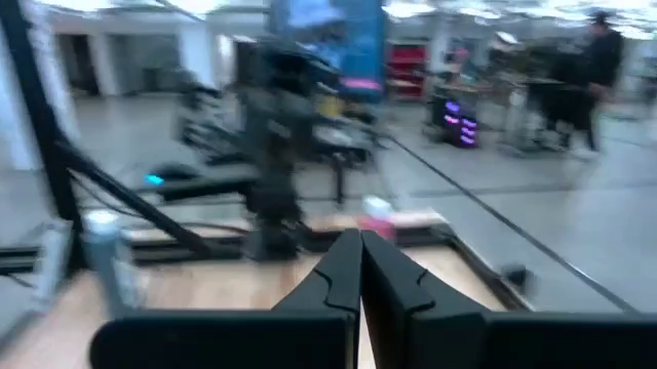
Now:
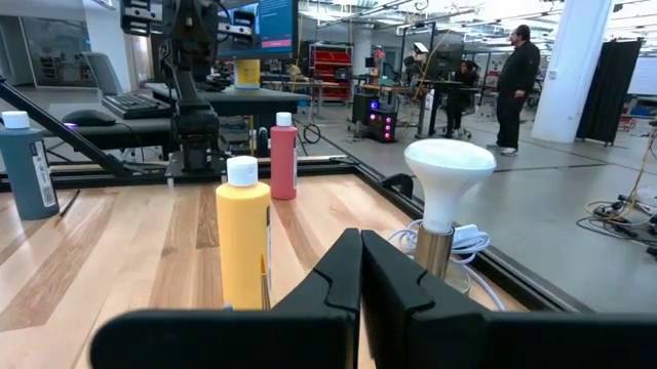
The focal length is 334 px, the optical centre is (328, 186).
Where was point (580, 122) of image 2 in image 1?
out of view
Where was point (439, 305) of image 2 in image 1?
on the gripper
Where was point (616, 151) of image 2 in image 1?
out of view
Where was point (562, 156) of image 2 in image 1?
out of view
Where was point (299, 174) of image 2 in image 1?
hidden
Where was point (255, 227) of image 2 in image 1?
out of view
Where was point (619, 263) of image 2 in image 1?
out of view
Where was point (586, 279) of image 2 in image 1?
out of view
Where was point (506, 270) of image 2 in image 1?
out of view
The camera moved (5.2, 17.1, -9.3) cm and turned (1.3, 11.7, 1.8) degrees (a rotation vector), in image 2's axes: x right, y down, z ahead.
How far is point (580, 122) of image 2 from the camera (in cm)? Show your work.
In image 1: out of view, so can't triangulate
Estimated depth ≈ 544.8 cm
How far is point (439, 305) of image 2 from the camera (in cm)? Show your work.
In image 1: it moves with the camera, so can't triangulate
Estimated depth ≈ 6.0 cm
